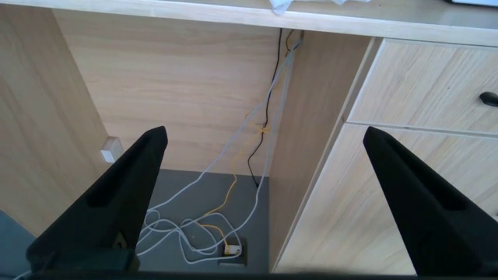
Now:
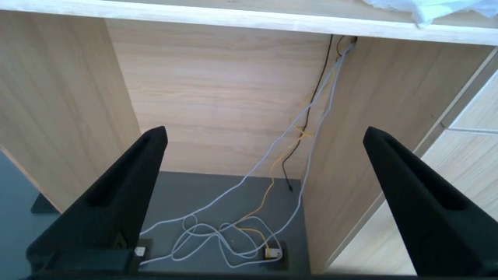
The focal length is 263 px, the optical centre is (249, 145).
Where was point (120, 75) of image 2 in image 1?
[76, 68]
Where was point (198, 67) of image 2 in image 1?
[152, 61]
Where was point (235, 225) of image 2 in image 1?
[197, 222]
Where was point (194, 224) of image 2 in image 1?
[156, 219]
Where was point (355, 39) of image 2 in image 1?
[302, 33]
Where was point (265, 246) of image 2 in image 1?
[224, 242]
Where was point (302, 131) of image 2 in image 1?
[260, 128]
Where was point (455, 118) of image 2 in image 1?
[350, 111]
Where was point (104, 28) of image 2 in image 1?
[52, 19]
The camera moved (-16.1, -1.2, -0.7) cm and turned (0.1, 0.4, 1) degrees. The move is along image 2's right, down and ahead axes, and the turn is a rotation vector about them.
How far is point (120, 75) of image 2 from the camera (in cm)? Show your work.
In image 1: (76, 68)
Lens distortion: small
With the camera's turn undone = (76, 68) rotated by (-0.1, -0.4, -1) degrees = (72, 71)
Shift in x = 72 − 120 = -48 px
Pixels from centre = 72 − 249 = -177 px
Depth = (focal length × move right − pixels from centre × move ahead) ÷ shift = (263 × (-16.1) − (-177) × (-0.7)) ÷ (-48) = (-4234.3 − 123.9) ÷ (-48) = -4358.2 ÷ (-48) = 90.8 cm
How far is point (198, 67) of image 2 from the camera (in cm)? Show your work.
In image 1: (152, 61)
Lens distortion: small
With the camera's turn undone = (152, 61) rotated by (-0.1, -0.4, -1) degrees = (149, 63)
Shift in x = 149 − 198 = -49 px
Pixels from centre = 149 − 249 = -100 px
Depth = (focal length × move right − pixels from centre × move ahead) ÷ shift = (263 × (-16.1) − (-100) × (-0.7)) ÷ (-49) = (-4234.3 − 70) ÷ (-49) = -4304.3 ÷ (-49) = 87.8 cm
